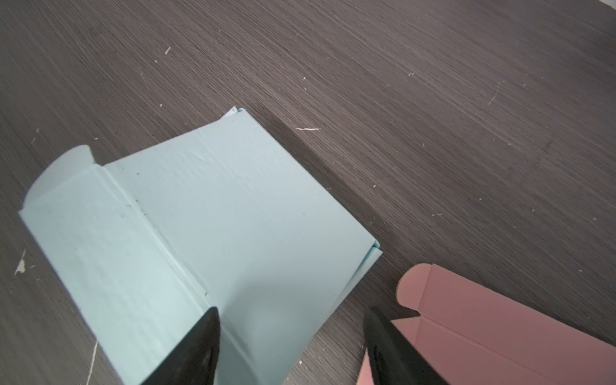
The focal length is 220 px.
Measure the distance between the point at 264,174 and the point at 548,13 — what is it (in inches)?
14.03

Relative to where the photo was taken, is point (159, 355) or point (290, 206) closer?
point (159, 355)

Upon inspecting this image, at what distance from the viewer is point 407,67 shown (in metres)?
0.228

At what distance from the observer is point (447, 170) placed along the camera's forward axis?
201 mm

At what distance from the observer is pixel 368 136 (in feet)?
0.696

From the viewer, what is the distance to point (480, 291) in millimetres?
171

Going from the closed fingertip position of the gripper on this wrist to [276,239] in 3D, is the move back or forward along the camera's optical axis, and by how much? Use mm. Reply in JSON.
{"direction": "forward", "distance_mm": 33}

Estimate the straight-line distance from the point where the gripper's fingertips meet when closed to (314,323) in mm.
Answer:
23

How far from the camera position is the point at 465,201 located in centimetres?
19.3

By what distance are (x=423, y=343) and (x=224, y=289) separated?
16.4 centimetres

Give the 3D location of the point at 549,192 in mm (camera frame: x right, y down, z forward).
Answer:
(228, -2, 192)

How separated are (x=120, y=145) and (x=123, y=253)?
168mm

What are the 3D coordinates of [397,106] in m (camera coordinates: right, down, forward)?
(0.106, -0.083, 0.218)

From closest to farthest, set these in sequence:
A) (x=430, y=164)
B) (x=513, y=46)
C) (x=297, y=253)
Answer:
(x=297, y=253), (x=430, y=164), (x=513, y=46)

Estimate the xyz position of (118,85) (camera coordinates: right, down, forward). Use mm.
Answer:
(-194, -114, 240)

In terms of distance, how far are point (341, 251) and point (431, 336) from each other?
110 millimetres

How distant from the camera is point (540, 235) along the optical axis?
18.4 cm

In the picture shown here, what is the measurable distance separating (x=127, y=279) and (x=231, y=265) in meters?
0.047

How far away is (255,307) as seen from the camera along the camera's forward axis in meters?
0.106

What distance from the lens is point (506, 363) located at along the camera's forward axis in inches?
6.44

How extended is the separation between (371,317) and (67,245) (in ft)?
0.477

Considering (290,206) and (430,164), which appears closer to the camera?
(290,206)

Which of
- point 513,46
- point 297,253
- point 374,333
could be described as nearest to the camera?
point 374,333

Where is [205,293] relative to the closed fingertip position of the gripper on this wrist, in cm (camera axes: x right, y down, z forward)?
(-4.1, -0.6, 0.9)

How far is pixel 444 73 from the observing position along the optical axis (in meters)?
0.225

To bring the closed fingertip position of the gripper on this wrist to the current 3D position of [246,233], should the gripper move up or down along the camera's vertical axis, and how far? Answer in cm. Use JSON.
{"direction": "up", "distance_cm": 2.9}
